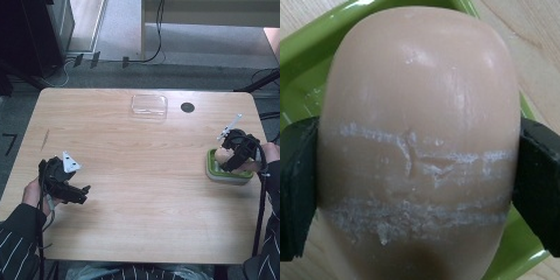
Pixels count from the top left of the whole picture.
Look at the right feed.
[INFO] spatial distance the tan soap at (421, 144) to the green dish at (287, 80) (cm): 7.2
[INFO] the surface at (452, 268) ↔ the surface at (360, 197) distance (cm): 3.1
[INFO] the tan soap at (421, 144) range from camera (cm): 7.5
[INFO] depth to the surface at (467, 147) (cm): 7.8
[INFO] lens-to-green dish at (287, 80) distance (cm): 11.7
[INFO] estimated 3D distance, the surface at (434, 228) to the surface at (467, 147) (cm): 2.3
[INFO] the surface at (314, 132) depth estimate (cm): 8.6
